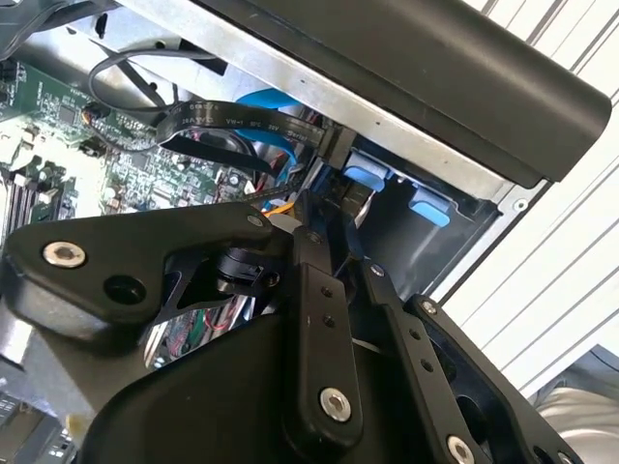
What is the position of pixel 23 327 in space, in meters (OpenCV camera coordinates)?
(-0.048, 0.016, 0.063)

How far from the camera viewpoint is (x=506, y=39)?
0.389 feet

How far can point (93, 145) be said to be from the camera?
29.4 cm

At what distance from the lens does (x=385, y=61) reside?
0.117m

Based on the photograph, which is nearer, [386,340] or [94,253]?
[94,253]

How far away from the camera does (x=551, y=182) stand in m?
0.132

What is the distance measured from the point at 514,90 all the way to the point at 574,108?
22 mm

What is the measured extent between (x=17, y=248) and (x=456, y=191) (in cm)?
14.0

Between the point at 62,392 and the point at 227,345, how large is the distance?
0.028 metres

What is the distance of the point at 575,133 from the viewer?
12.5cm

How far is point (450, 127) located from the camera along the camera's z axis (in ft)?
0.413

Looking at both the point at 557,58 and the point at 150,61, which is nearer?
the point at 150,61

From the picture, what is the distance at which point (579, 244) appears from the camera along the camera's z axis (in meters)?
0.340

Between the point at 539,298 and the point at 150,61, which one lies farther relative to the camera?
the point at 539,298

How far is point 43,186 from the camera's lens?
304 mm

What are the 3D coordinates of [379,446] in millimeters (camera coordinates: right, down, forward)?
(13, 38, 68)

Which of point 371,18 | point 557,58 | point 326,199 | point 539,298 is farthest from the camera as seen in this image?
point 539,298

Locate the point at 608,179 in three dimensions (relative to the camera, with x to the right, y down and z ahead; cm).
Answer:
(24.5, -4.3, 30.9)

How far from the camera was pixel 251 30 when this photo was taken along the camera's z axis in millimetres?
116

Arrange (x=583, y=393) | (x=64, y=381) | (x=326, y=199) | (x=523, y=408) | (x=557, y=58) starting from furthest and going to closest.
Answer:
1. (x=583, y=393)
2. (x=557, y=58)
3. (x=326, y=199)
4. (x=523, y=408)
5. (x=64, y=381)

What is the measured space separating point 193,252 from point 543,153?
116 millimetres

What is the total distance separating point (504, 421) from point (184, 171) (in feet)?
0.899
